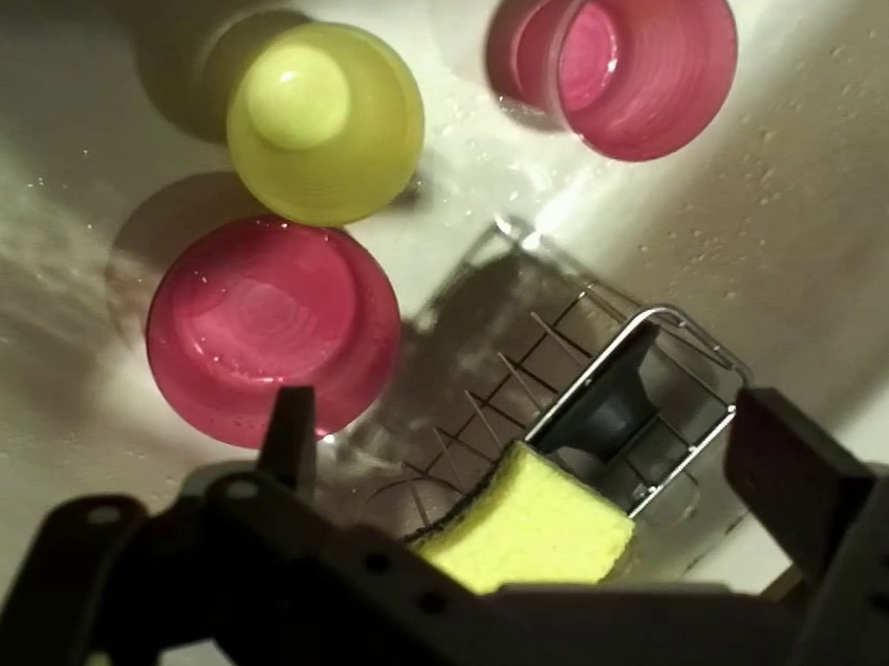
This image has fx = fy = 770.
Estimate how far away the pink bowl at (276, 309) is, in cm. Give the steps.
Actual size ≈ 12.4 cm
Edge pixels: (146, 351), (397, 306)
Size in the image = √((397 − 146)² + (351 − 306)²) = 255 px
Distance from the camera = focal length × actual size ÷ size in the image = 770 × 12.4 ÷ 255 = 37.4 cm
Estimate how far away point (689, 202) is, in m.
0.392
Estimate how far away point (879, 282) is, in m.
0.296
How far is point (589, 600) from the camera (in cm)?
9.5
